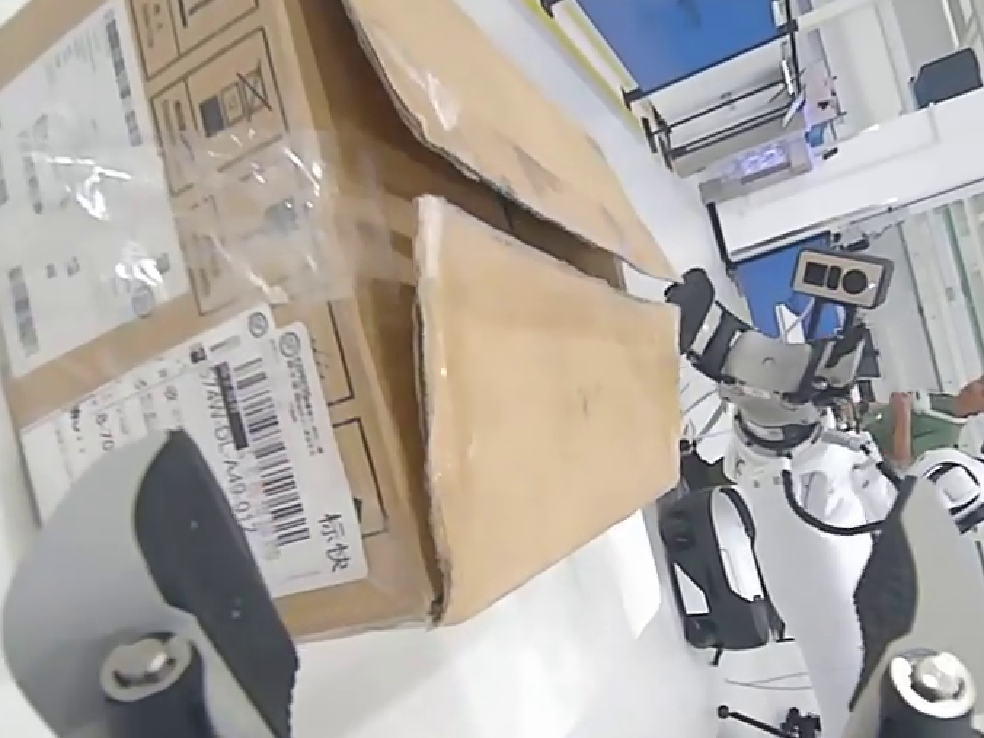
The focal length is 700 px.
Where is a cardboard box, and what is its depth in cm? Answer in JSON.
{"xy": [284, 217], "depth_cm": 19.1}
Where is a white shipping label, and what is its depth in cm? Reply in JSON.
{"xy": [83, 255], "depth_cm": 22.4}
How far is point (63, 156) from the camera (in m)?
0.225
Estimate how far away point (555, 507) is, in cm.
27.0
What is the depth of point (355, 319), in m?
0.188
